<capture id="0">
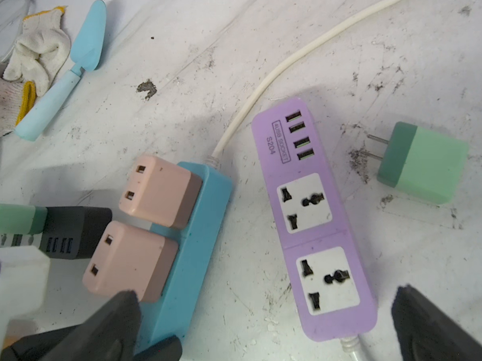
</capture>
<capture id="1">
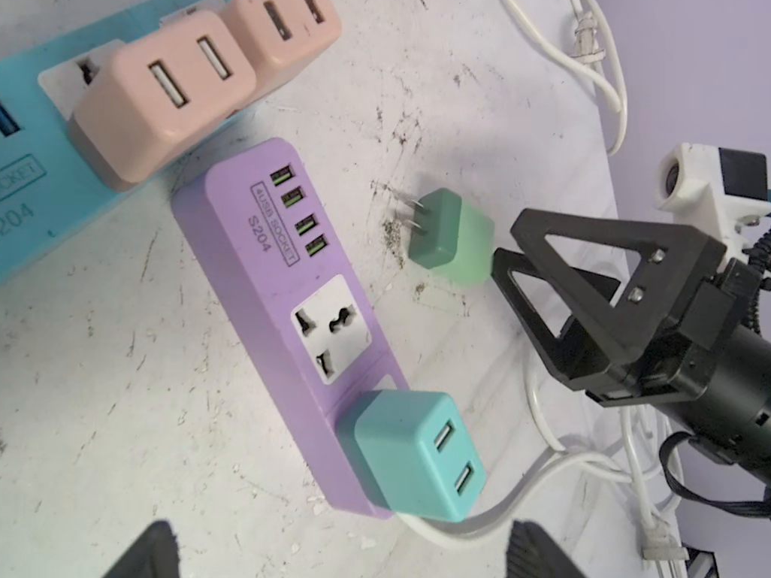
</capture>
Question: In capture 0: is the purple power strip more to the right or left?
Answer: right

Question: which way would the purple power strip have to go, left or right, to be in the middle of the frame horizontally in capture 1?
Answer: right

